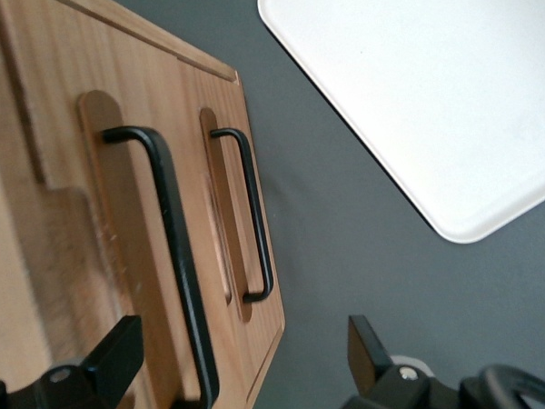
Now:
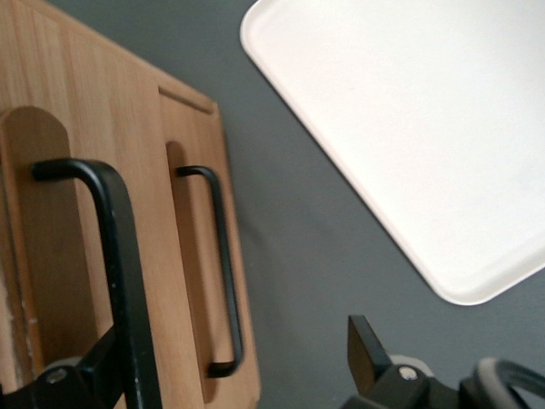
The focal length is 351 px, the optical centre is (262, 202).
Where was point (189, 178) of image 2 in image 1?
[221, 139]
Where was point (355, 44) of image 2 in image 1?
[363, 10]
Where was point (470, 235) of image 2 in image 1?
[468, 181]
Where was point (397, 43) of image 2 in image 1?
[402, 6]
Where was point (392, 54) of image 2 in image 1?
[398, 17]
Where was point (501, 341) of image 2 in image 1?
[494, 272]
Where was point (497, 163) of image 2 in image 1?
[493, 115]
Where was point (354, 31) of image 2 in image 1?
out of view
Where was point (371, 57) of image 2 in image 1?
[378, 21]
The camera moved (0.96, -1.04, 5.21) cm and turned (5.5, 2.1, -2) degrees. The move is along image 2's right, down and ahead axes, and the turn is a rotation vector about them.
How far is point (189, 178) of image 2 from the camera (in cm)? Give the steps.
In image 1: (221, 139)
Lens distortion: small
Corrected for the turn = (221, 139) rotated by (-5.5, -2.1, 2) degrees = (210, 171)
Parallax in x = 210 − 189 = 21 px
Pixels from centre = 210 − 262 = -52 px
Depth = (focal length × move right − pixels from centre × move ahead) / parallax = (351 × 0.96 − (-52) × 5.21) / 21 = (336.96 − (-270.92)) / 21 = 607.88 / 21 = 28.9 cm
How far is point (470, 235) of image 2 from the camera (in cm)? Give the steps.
In image 1: (468, 181)
Lens distortion: small
Corrected for the turn = (468, 181) rotated by (-5.5, -2.1, 2) degrees = (451, 222)
Parallax in x = 451 − 470 = -19 px
Pixels from centre = 451 − 262 = 189 px
Depth = (focal length × move right − pixels from centre × move ahead) / parallax = (351 × 0.96 − 189 × 5.21) / (-19) = (336.96 − 984.69) / (-19) = -647.73 / (-19) = 34.1 cm
